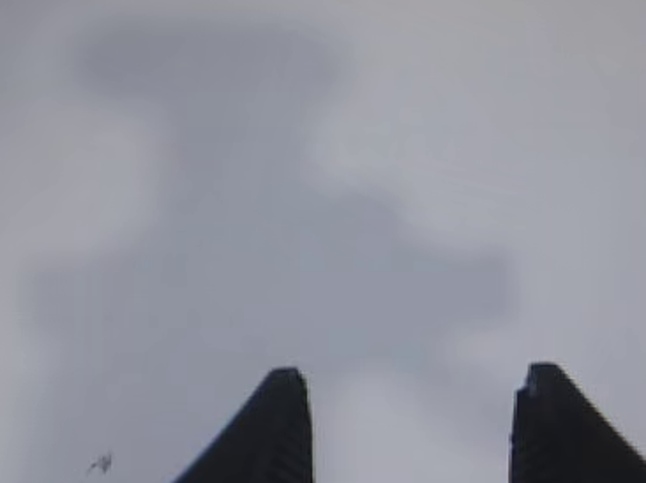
**Question:** In this picture, how far from the camera is the point at 512,219?
**Answer:** 311 mm

**Question:** Work out how far the point at 172,143 is from the camera's viewpoint.
**Answer:** 322 mm

**Question:** what depth is the point at 394,261 at
**Answer:** 309 mm

**Question:** So how far is the point at 512,219 from the point at 142,44?
**Answer:** 152 mm

**Question:** Estimate how far from the lens the point at 350,96 is.
**Answer:** 324 mm

**Question:** What's the range from the camera to the point at 489,76?
**Answer:** 323 mm

**Question:** I want to know how far the point at 551,11 is from the camera.
**Answer:** 329 mm

